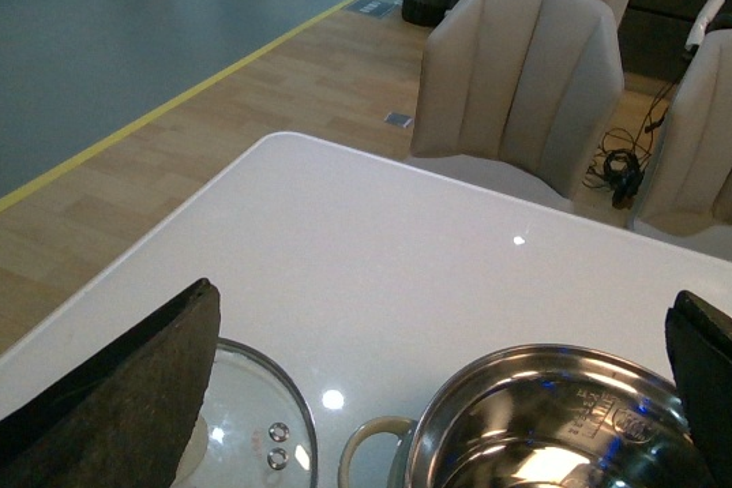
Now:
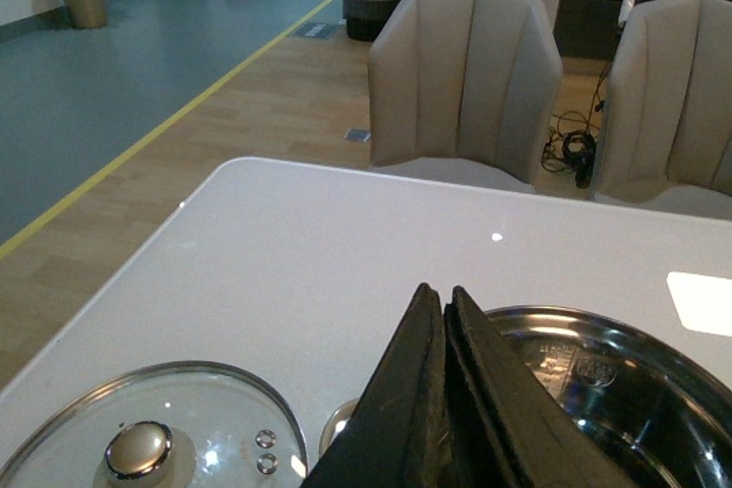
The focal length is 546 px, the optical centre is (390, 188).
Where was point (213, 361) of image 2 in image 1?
[237, 342]
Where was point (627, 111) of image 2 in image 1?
[684, 140]
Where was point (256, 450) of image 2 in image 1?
[269, 442]
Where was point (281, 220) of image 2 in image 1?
[319, 203]
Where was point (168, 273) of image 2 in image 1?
[200, 241]
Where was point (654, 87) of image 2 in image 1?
[717, 120]
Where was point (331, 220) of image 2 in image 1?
[369, 211]
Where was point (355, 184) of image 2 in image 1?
[397, 177]
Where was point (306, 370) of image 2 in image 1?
[326, 365]
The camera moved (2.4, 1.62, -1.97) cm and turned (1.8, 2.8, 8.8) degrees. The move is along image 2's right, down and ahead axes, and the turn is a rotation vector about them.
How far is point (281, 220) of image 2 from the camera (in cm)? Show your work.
In image 1: (319, 203)
Lens distortion: small
Without the rotation = (319, 203) rotated by (-1.8, -2.8, -8.8) degrees = (296, 233)
Disparity in x = 296 - 281 = 15 px
Pixels from centre = 296 - 390 = -94 px
Depth = (focal length * move right - pixels from centre * move ahead) / disparity = (546 * 2.4 - (-94) * (-1.97)) / 15 = (1310.4 - 185.18) / 15 = 1125.22 / 15 = 75.0 cm
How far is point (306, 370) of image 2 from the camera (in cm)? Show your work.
In image 1: (326, 365)
Lens distortion: small
Without the rotation = (326, 365) rotated by (-1.8, -2.8, -8.8) degrees = (328, 395)
Disparity in y = 395 - 370 = 25 px
Pixels from centre = 395 - 188 = 207 px
Depth = (focal length * move down - pixels from centre * move ahead) / disparity = (546 * 1.62 - 207 * (-1.97)) / 25 = (884.52 - (-407.79)) / 25 = 1292.31 / 25 = 51.7 cm
